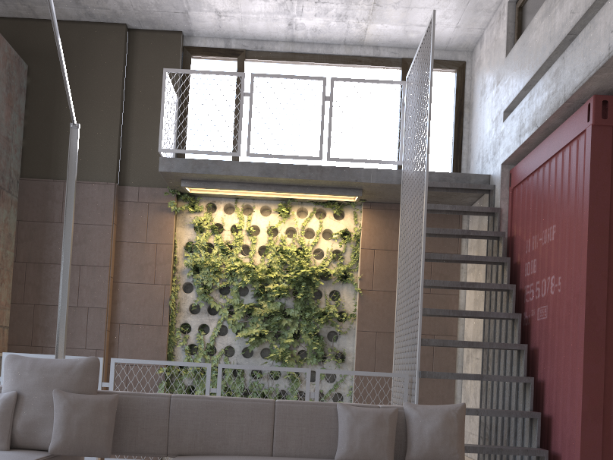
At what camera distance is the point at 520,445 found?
5722 mm

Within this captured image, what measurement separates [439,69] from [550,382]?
15.4ft

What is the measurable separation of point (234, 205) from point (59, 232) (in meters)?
2.14

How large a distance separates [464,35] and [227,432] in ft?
21.0

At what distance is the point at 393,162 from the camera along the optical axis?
758 cm

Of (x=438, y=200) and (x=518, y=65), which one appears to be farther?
(x=438, y=200)

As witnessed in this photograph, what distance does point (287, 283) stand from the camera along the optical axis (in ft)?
26.6

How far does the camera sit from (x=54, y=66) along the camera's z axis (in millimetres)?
8519

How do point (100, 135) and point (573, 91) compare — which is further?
point (100, 135)

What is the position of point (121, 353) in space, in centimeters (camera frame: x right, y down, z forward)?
(-225, 148, 791)

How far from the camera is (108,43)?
860 centimetres

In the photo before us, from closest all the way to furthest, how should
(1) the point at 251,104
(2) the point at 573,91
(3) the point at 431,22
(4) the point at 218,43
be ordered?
(2) the point at 573,91 → (3) the point at 431,22 → (1) the point at 251,104 → (4) the point at 218,43

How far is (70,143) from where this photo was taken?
508 cm

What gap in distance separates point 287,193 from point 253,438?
4.67 meters

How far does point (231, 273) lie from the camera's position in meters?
8.32

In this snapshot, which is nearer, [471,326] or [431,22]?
[431,22]

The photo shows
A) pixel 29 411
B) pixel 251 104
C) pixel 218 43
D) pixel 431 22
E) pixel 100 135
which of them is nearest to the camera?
pixel 29 411

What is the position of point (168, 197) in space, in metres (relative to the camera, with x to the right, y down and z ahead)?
(-1.70, -0.39, 8.33)

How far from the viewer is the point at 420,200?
6237mm

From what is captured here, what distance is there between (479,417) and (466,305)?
153cm

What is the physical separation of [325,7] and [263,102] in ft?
4.44

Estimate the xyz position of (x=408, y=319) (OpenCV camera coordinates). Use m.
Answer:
(0.98, 0.86, 6.36)

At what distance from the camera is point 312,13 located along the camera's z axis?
8.25 metres
